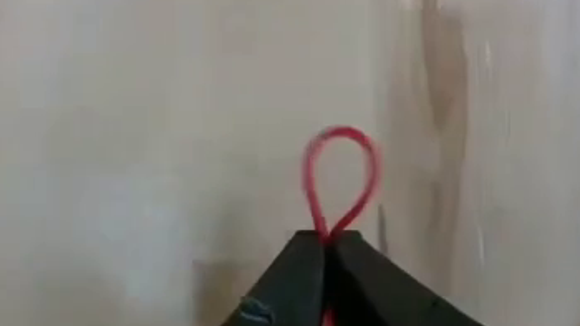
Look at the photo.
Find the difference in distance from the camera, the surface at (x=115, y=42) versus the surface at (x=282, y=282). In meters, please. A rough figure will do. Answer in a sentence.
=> The front-to-back separation from the surface at (x=282, y=282) back to the surface at (x=115, y=42) is 0.05 meters.
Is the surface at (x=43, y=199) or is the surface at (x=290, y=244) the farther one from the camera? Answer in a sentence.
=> Between the surface at (x=43, y=199) and the surface at (x=290, y=244), the object deeper in the scene is the surface at (x=43, y=199).
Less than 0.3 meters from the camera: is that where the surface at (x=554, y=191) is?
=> yep
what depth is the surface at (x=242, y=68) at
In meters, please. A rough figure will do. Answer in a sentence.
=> Looking through the camera, the surface at (x=242, y=68) is about 0.13 meters away.
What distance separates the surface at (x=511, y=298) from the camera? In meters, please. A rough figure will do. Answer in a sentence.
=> The surface at (x=511, y=298) sits 0.13 meters from the camera.
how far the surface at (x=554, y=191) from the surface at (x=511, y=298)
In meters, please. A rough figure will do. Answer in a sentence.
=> Between the surface at (x=554, y=191) and the surface at (x=511, y=298), the distance is 0.03 meters.
